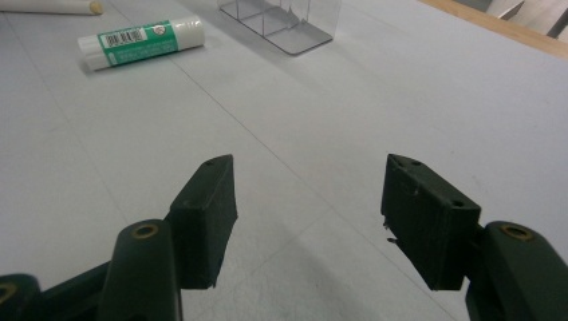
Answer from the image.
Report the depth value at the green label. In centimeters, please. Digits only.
23.1
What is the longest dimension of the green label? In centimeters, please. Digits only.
5.5
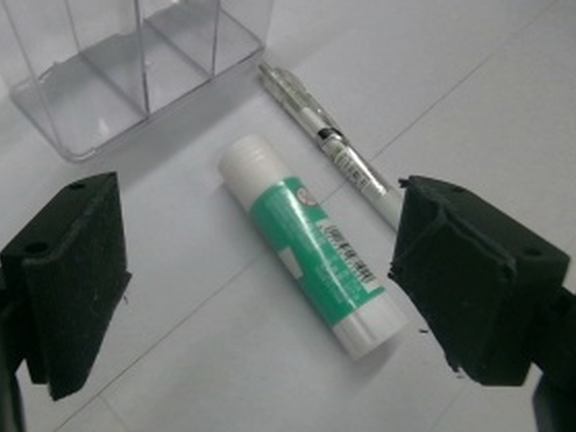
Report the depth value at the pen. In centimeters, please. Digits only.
22.6
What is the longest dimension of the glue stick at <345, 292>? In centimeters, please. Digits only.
9.6
